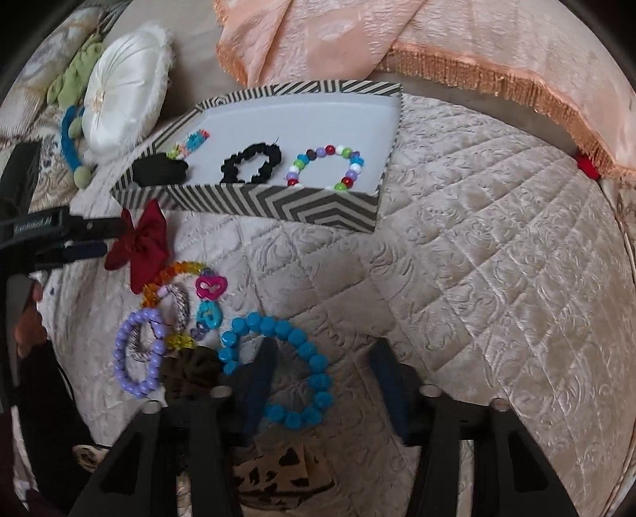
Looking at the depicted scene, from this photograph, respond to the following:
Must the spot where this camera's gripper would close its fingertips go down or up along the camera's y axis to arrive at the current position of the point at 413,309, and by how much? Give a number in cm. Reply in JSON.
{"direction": "up", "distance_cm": 2.1}

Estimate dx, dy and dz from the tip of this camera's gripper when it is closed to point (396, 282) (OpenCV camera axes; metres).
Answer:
(0.045, -0.036, 0.014)

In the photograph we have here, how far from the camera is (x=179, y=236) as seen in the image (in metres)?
0.194

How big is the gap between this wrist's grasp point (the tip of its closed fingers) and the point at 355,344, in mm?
18

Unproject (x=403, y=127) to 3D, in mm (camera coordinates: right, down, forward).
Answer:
(94, -174, 226)

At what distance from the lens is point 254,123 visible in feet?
0.893

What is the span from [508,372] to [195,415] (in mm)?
155

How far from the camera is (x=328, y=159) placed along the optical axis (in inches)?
8.04

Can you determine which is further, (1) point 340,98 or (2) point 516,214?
(1) point 340,98

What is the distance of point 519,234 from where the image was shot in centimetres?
14.5

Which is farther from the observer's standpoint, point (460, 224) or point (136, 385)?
point (460, 224)

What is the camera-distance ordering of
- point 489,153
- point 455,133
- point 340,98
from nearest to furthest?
point 489,153, point 455,133, point 340,98

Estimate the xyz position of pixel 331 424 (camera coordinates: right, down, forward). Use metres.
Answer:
(0.006, 0.072, 0.110)

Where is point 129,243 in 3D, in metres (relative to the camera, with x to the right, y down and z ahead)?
(-0.177, -0.036, 0.176)

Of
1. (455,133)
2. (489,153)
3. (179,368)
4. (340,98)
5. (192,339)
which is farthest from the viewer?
(340,98)

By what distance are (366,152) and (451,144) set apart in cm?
10.0

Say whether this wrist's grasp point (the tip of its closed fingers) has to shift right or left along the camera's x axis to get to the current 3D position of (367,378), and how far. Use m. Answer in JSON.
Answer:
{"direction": "right", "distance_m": 0.024}

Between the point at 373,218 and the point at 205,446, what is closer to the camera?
the point at 205,446

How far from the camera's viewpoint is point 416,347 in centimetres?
12.4

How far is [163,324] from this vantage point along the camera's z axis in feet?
0.419

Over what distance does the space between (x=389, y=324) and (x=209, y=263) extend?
0.134 m

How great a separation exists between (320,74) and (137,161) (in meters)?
0.297

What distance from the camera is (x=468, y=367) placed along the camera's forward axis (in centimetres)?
11.2

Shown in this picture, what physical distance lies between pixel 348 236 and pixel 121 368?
19.7 centimetres

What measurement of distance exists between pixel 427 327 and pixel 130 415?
0.211 m

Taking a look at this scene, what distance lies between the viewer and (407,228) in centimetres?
16.1

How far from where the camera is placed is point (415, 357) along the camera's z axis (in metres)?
0.121
